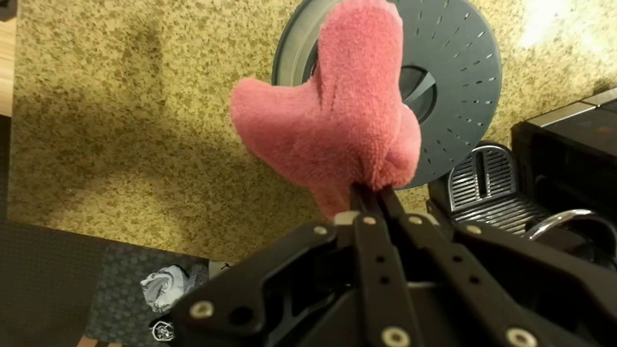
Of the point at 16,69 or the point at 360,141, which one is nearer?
the point at 360,141

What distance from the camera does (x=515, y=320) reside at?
7.4 cm

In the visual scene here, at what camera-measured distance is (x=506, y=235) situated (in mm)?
118

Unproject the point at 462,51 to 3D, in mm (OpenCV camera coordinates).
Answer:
(149, -121, 347)

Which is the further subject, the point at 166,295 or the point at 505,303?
the point at 166,295

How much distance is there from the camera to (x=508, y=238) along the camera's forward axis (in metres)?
0.116

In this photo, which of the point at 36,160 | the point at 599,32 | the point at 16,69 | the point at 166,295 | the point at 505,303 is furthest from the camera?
the point at 166,295

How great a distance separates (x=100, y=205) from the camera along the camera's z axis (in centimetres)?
44.8

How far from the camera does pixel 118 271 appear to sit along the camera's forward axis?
0.703m

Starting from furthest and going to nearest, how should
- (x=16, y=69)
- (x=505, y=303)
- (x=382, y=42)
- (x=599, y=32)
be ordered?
(x=599, y=32) > (x=16, y=69) > (x=382, y=42) > (x=505, y=303)

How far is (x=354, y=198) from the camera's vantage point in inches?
6.00

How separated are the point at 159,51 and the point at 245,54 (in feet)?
0.305

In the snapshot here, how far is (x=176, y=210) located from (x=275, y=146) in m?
0.339

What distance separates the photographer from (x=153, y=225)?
0.468m

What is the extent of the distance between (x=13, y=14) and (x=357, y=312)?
62.0cm

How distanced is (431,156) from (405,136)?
249 millimetres

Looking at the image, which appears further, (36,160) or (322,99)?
(36,160)

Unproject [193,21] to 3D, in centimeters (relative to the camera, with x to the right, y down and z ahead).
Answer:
(-12.7, -16.4, 38.0)

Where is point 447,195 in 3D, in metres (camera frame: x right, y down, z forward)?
(0.171, 0.027, 0.445)

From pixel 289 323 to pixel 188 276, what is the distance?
64.9cm

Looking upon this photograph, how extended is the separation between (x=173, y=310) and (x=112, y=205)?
425 mm

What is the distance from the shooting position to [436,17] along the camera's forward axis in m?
0.331

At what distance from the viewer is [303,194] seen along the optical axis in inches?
18.87
